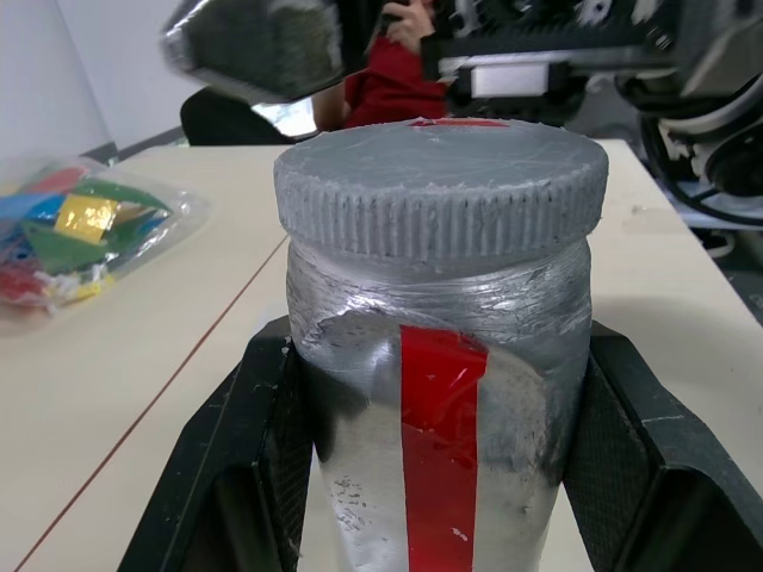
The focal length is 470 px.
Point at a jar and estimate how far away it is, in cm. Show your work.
Pixel: (436, 393)
Opposite edges: (296, 346), (587, 346)
Apparent size = 587 - 296 = 291 px
True size ≈ 4.3 cm
Depth = focal length · true size / apparent size = 470 · 4.3 / 291 = 6.9 cm
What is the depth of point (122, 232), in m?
0.398
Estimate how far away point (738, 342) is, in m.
0.274
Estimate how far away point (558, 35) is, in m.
0.106
